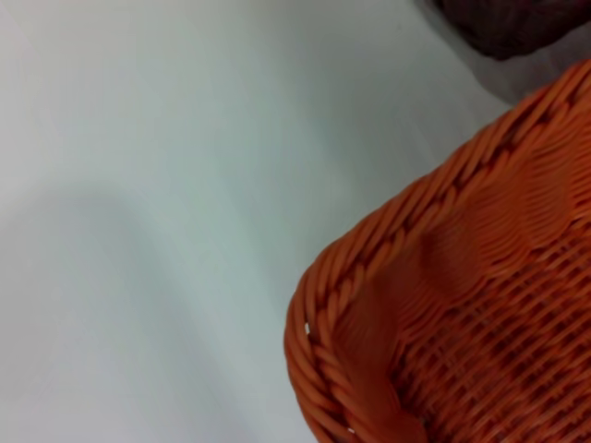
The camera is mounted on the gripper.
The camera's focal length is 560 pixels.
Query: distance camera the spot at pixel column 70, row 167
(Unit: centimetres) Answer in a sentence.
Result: I'd say 27.0 cm.
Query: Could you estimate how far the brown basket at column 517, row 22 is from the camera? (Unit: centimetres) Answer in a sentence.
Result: I'd estimate 23.2 cm.
